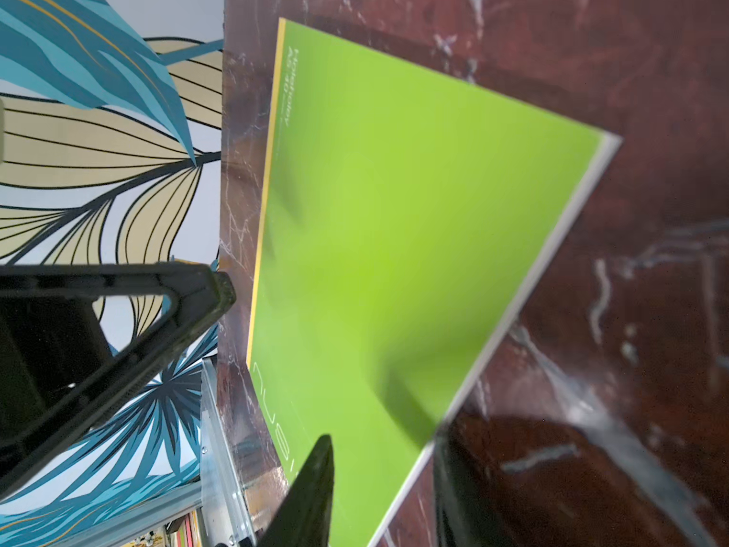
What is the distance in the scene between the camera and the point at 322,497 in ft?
0.253

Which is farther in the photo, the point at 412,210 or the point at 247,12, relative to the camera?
the point at 247,12

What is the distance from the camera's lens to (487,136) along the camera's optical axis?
74 mm

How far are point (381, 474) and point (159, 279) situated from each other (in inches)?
4.25

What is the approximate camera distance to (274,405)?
224 mm

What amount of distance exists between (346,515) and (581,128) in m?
0.169

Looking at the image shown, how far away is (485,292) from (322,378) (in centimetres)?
10.4

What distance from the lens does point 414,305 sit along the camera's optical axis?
10.0 cm

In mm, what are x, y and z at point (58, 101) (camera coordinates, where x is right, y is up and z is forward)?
(-233, 123, 257)

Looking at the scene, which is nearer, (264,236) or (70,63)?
(264,236)

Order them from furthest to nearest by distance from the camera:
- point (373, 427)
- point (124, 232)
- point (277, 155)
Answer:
point (124, 232) > point (277, 155) > point (373, 427)

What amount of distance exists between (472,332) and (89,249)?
1.232 ft

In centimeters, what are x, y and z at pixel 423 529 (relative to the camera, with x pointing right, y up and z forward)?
(2.0, -8.1, 10.9)

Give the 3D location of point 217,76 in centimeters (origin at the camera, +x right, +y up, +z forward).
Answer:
(-13.3, 16.8, 29.9)

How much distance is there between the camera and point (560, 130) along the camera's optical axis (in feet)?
0.200

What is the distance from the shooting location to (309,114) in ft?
0.466

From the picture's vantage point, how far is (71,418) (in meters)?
0.106

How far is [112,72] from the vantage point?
0.264m

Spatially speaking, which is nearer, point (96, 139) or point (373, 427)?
point (373, 427)

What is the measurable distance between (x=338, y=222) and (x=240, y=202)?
0.142 m

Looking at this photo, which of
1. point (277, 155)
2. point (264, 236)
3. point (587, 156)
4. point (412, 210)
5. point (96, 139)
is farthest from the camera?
point (96, 139)

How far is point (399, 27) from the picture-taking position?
3.66 inches

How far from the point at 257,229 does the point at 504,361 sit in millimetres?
180
